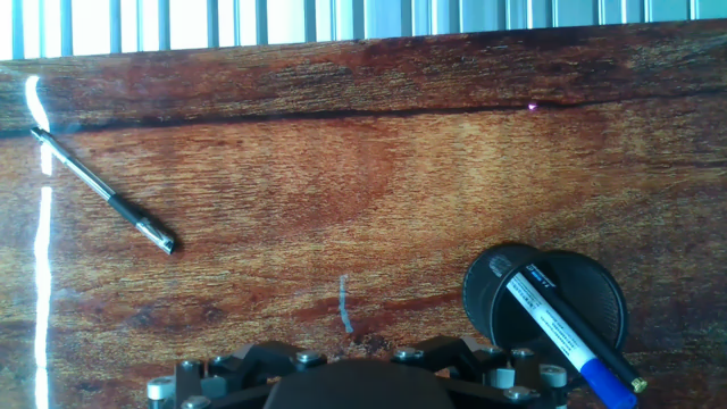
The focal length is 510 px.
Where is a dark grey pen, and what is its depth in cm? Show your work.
Location: (125, 208)
Edge pixels: (32, 128), (173, 248)
Span in pixels = √((173 - 32)² + (248 - 128)²) = 185 px
True span ≈ 14.7 cm
Depth = focal length · true span / span in pixels = 510 · 14.7 / 185 = 40.5 cm
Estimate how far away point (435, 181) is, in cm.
42.2
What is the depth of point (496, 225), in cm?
42.4
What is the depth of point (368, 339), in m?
0.422
